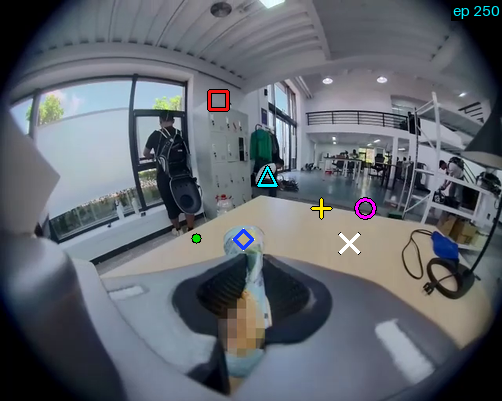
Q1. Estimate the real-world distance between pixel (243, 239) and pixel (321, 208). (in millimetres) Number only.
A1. 508

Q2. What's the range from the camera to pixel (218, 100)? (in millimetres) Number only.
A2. 1844

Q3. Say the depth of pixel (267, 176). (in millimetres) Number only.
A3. 2350

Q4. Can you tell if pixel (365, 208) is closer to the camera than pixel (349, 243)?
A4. No.

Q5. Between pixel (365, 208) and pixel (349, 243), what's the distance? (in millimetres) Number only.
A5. 2226

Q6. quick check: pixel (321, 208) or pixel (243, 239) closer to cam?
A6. pixel (243, 239)

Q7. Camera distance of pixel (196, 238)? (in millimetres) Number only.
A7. 342

